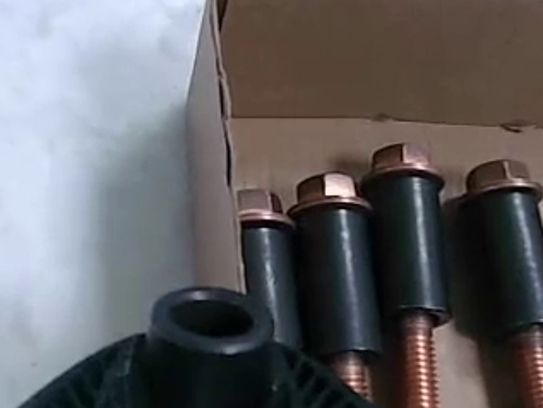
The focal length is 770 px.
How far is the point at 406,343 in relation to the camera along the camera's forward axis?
182 millimetres

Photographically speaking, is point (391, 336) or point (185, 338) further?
point (391, 336)

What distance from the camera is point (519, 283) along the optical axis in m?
0.191

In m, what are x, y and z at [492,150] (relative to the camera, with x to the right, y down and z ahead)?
(0.064, -0.015, 0.227)

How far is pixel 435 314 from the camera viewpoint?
183 millimetres

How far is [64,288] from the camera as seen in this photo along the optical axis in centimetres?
18.0

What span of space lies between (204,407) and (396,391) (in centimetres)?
8.0

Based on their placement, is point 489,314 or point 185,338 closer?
point 185,338

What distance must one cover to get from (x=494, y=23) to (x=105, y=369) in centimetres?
12.7

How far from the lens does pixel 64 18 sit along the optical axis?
0.216m

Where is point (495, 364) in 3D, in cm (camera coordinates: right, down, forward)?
(5.7, 4.1, 19.7)

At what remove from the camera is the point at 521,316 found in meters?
0.188

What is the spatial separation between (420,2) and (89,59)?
0.293ft

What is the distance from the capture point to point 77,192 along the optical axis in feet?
0.630

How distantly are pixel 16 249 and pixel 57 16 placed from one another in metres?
0.071

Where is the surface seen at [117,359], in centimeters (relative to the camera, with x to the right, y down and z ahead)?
(-2.4, 2.4, 12.0)

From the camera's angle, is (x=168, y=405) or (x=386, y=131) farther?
(x=386, y=131)

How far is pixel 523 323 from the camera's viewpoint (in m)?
0.188

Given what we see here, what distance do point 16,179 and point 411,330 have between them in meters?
0.103

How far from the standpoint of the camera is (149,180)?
198 mm

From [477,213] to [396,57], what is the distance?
1.81 inches
